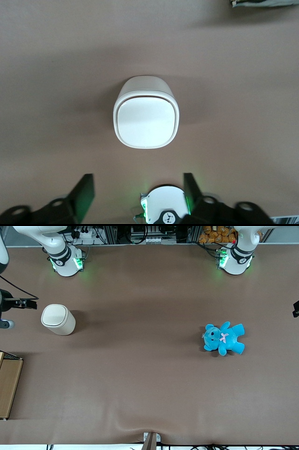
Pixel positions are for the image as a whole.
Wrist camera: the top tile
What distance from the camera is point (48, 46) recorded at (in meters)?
0.416

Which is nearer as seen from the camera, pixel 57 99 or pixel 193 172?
pixel 57 99

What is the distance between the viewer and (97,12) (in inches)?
15.21

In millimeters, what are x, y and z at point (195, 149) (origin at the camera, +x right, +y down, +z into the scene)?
(139, 120, 571)

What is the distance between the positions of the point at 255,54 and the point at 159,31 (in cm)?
24.4

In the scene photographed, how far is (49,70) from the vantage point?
0.443m

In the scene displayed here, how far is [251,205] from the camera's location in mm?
91

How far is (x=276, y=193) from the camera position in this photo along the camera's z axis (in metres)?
0.679

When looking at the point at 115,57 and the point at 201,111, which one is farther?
the point at 201,111

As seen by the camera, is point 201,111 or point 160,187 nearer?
point 201,111

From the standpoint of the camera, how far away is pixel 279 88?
479mm

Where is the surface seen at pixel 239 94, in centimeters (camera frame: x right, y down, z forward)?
(23.9, -4.7, 48.5)

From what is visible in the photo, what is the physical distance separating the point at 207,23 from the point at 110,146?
427 mm

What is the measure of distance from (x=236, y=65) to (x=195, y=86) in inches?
4.39

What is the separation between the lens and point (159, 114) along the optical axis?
35.4 centimetres

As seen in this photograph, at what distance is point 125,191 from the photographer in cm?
65.0

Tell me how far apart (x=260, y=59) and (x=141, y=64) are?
0.968ft

